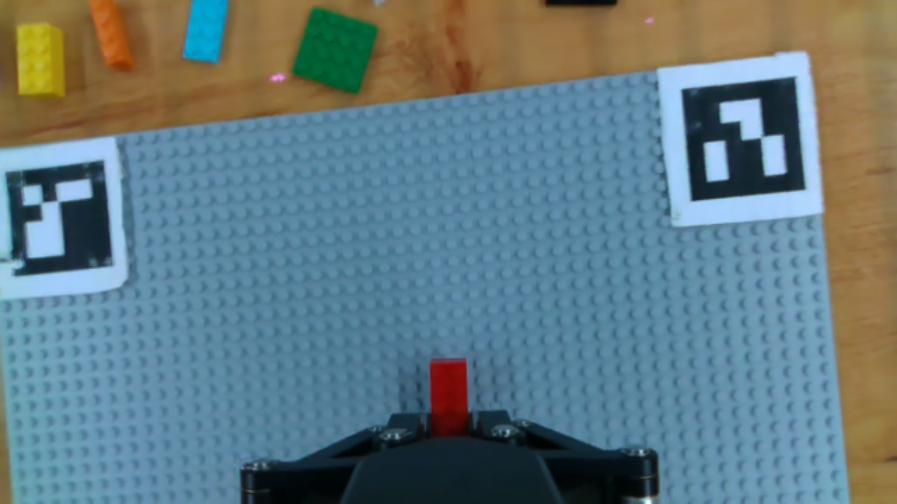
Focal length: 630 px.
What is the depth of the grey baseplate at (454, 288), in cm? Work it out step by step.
Physical size: about 32.1 cm
Edge pixels: (121, 288), (827, 288)
Size in the image = 827 - 121 = 706 px
Distance = focal length * physical size / size in the image = 630 * 32.1 / 706 = 28.6 cm
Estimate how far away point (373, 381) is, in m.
0.289
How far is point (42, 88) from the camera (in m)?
0.293
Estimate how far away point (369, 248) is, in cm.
29.0
